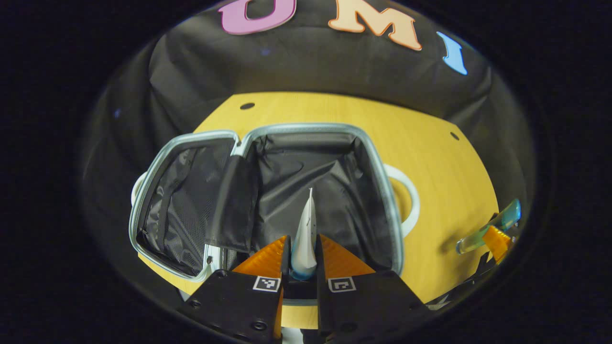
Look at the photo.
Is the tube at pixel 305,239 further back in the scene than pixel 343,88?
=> no
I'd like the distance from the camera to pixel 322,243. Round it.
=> 12 cm
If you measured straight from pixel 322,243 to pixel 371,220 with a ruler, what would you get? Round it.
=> 12 cm
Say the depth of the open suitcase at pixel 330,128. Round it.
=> 26 cm
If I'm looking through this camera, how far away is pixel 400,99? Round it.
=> 45 cm
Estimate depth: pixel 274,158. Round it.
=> 30 cm
